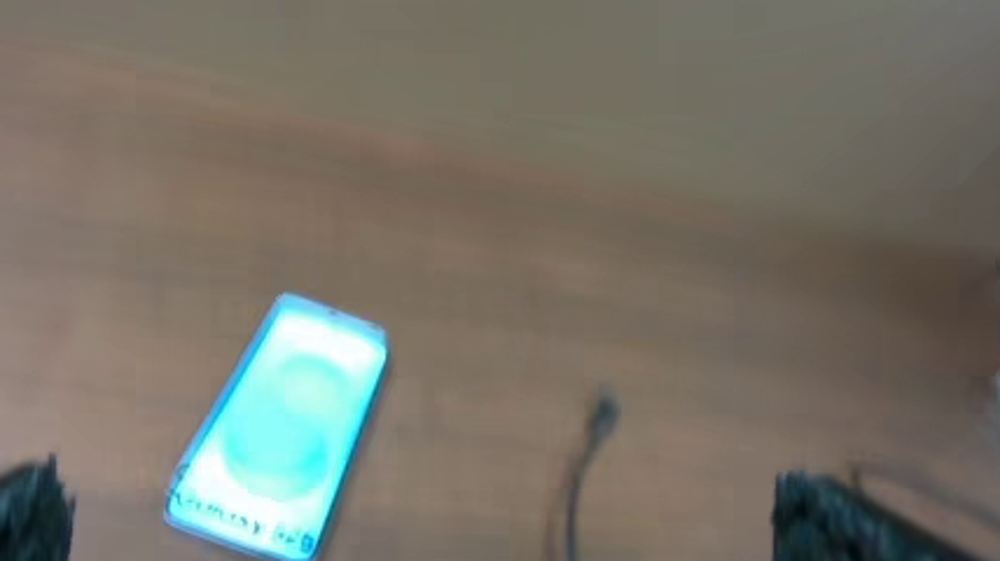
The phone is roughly 71 mm across.
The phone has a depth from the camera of 365 mm.
